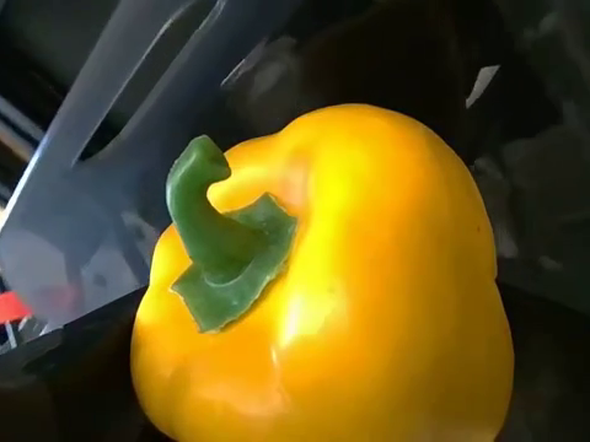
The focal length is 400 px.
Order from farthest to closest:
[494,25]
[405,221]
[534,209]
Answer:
[534,209]
[494,25]
[405,221]

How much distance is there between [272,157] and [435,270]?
0.128 feet

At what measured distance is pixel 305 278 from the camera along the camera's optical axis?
0.063 m

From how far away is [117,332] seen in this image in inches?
2.95

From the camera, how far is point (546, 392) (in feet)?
0.262

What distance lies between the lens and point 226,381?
0.212ft

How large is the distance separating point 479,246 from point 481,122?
69 mm

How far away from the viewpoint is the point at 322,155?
74 millimetres

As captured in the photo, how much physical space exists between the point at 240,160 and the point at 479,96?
0.266 ft

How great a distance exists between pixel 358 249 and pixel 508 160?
0.095m

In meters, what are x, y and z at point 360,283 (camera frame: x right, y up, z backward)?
(0.010, -0.009, -0.060)

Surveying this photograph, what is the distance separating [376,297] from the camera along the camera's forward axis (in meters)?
0.060

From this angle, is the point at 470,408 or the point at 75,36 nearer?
the point at 470,408

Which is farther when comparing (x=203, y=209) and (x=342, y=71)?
(x=342, y=71)

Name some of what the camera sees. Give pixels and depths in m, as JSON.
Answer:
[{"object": "yellow bell pepper", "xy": [318, 275], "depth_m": 0.062}]

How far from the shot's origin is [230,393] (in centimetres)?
6.4

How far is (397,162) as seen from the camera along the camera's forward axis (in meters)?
0.068

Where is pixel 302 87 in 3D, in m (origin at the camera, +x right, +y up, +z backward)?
(0.003, 0.044, -0.133)
